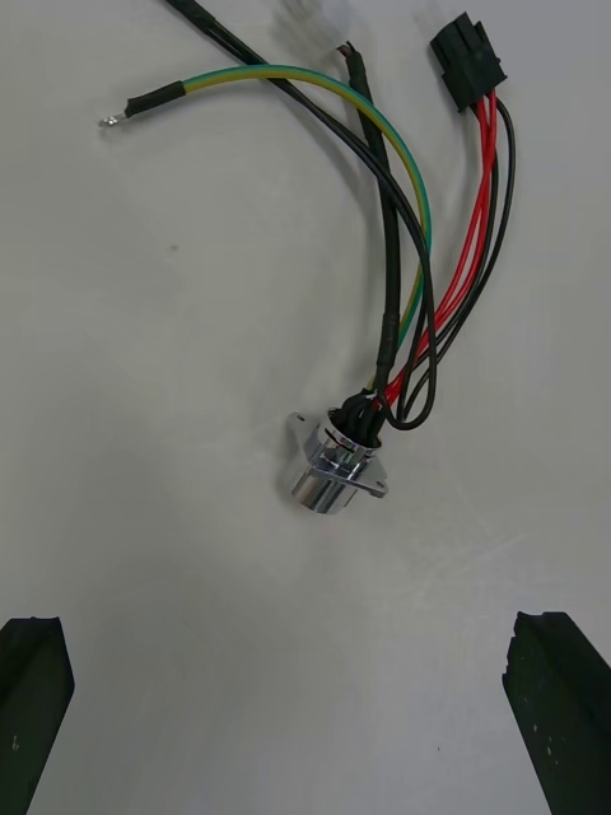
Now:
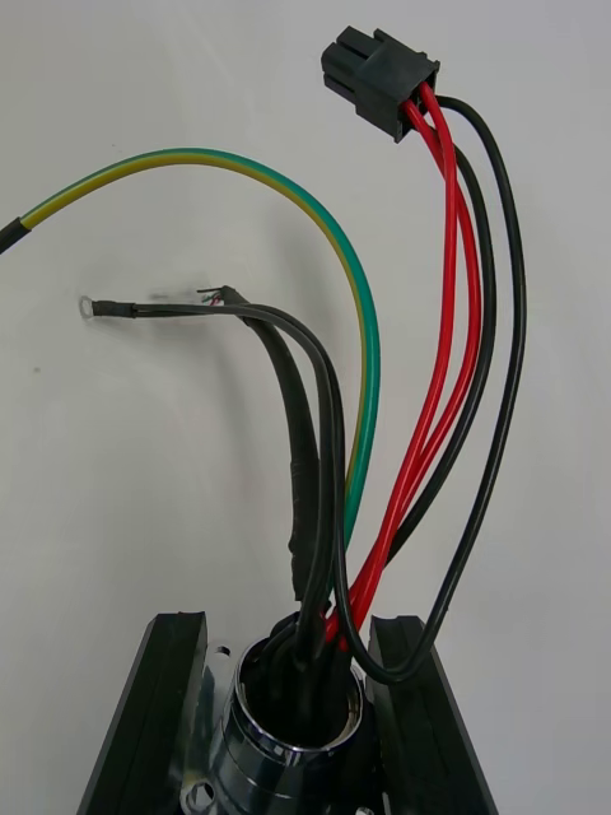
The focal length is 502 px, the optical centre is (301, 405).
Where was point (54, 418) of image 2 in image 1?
[204, 295]
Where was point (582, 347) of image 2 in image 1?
out of view
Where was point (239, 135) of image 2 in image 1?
out of view
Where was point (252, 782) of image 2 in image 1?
moved
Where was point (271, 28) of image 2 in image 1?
out of view
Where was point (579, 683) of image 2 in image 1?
out of view
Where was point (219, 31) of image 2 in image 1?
out of view
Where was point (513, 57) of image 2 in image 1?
out of view
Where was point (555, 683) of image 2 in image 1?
out of view
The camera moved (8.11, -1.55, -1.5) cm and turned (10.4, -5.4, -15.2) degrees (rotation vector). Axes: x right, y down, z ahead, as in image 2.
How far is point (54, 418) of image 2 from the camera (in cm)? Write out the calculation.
In image 1: (204, 295)
Lens distortion: small
With the camera's turn undone = (204, 295) rotated by (-10.4, 5.4, 15.2) degrees = (273, 373)
Disparity in x = 273 − 54 = 219 px
Pixels from centre = 273 − 301 = -28 px
Depth = (focal length × move right − pixels from centre × move ahead) ÷ disparity = (502 × 8.11 − (-28) × (-1.5)) ÷ 219 = (4071.22 − 42) ÷ 219 = 4029.22 ÷ 219 = 18.4 cm
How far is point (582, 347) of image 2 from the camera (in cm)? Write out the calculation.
In image 1: out of view, so can't triangulate
Depth by eye ≈ 19.8 cm
